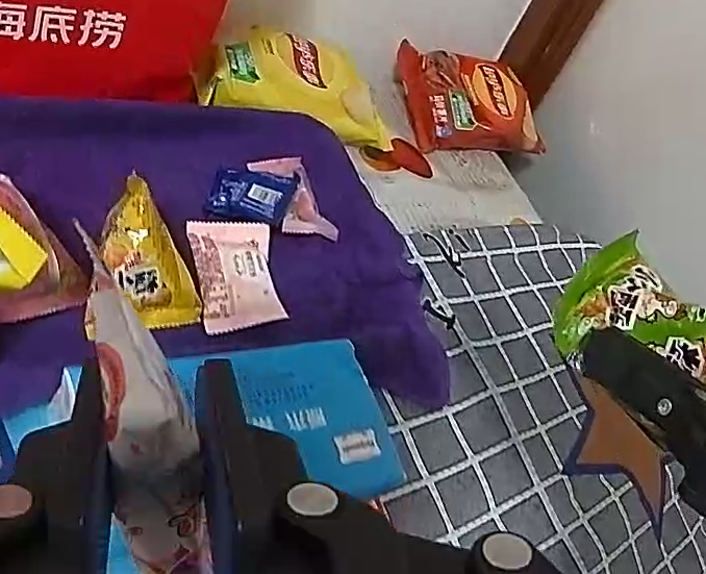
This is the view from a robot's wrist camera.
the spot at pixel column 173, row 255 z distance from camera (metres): 0.349
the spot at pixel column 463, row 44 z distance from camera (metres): 0.725
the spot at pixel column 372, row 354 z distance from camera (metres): 0.391
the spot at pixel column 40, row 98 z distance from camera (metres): 0.374
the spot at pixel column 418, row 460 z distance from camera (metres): 0.397
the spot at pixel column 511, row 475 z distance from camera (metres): 0.424
